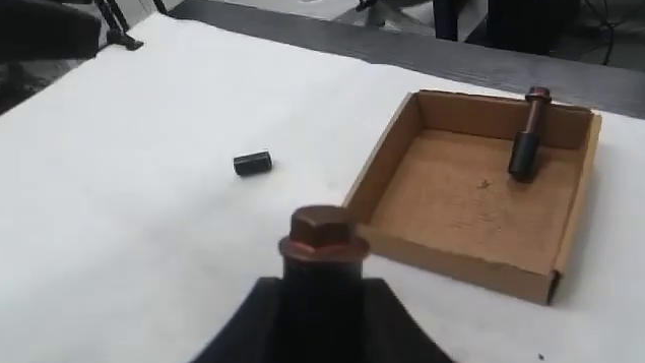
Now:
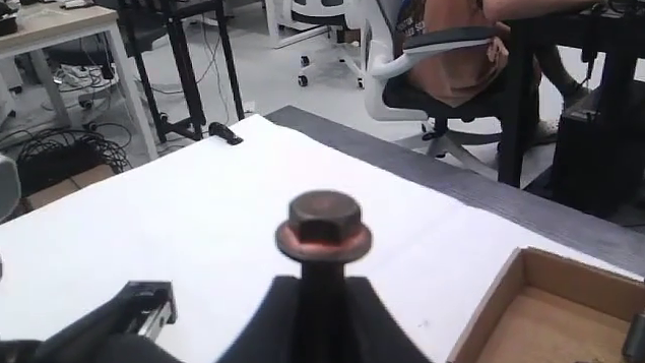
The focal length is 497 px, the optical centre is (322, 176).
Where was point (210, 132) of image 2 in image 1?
[108, 41]
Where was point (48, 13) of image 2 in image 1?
out of view
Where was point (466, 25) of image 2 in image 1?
out of view
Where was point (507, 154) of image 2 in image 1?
[440, 7]
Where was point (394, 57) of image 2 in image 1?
out of view
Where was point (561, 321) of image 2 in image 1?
[455, 154]
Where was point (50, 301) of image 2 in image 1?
out of view
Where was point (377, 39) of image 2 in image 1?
out of view
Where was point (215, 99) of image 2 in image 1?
[139, 10]
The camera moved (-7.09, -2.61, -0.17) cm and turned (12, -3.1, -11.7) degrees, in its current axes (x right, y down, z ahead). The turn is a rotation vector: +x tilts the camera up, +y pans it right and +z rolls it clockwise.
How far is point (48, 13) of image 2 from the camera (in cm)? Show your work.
Same point in image 1: out of view, so can't triangulate
Depth ≈ 174.3 cm
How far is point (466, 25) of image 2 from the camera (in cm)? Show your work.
Same point in image 1: out of view, so can't triangulate
Depth ≈ 148.9 cm
